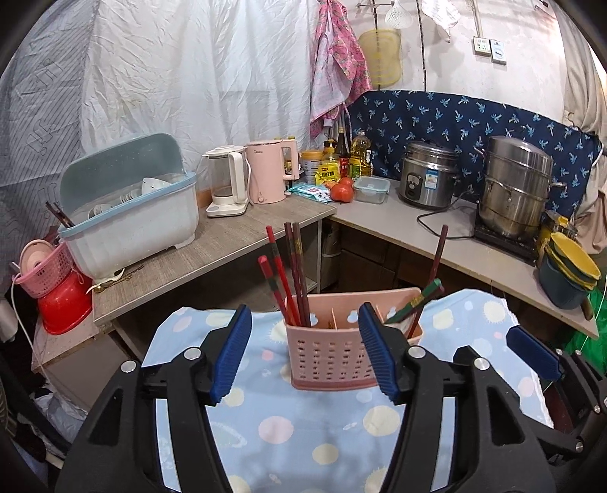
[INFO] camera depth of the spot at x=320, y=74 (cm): 96.7
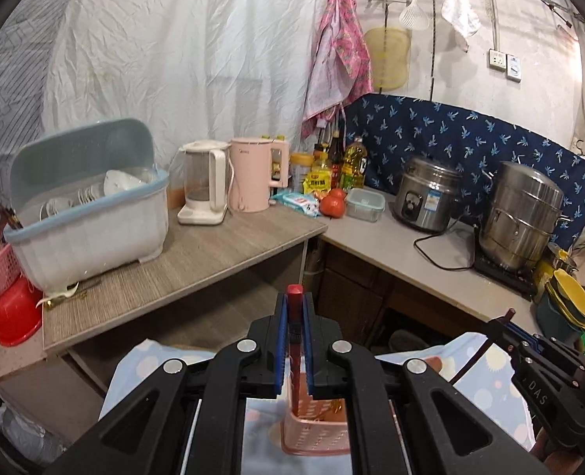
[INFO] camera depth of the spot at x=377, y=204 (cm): 84.0
